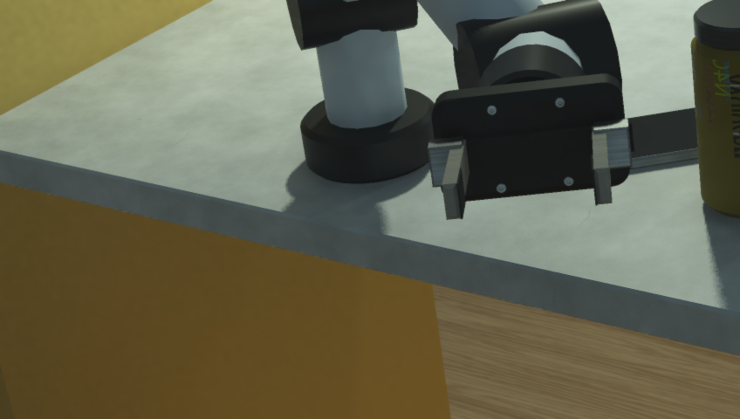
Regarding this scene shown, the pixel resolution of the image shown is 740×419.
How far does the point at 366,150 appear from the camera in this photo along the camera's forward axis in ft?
4.323

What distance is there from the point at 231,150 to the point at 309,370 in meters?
0.557

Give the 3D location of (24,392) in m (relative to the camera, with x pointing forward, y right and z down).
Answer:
(1.618, -0.293, 0.155)

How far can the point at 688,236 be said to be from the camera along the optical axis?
1.199 m

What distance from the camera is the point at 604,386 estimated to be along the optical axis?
2.519 m

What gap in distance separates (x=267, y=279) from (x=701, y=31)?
771mm

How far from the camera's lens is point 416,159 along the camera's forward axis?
1.333m

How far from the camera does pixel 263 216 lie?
132.2 centimetres

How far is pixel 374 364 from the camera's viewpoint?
6.636 ft

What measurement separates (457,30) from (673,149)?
25.1cm

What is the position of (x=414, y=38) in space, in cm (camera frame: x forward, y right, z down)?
(156.9, 3.7, -14.0)

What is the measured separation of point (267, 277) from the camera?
1.853 metres

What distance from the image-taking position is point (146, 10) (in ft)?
5.439

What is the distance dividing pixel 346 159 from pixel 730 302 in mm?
320

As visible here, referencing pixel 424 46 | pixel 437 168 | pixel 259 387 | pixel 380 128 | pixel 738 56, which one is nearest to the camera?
pixel 437 168

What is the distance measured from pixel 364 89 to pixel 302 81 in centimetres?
20.7

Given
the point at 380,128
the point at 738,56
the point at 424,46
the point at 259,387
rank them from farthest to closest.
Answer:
1. the point at 259,387
2. the point at 424,46
3. the point at 380,128
4. the point at 738,56

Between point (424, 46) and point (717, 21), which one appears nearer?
point (717, 21)

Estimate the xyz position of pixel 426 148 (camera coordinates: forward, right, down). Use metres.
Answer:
(1.339, 0.040, -0.043)

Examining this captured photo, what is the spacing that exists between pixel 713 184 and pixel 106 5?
624mm

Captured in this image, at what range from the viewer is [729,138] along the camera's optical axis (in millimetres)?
1181

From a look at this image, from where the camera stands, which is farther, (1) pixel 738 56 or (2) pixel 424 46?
(2) pixel 424 46

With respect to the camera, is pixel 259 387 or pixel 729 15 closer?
pixel 729 15
